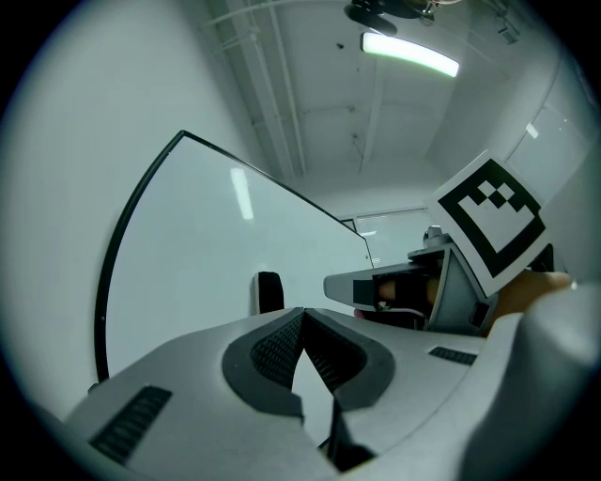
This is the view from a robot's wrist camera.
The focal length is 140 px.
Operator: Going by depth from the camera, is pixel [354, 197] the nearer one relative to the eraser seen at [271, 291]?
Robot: No.
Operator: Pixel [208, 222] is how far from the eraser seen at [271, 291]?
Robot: Best guess: 198 mm.
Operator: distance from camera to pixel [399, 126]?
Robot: Roughly 1728 mm.
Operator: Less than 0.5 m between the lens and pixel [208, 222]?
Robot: Yes.
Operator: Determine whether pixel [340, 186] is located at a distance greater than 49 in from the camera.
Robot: Yes.
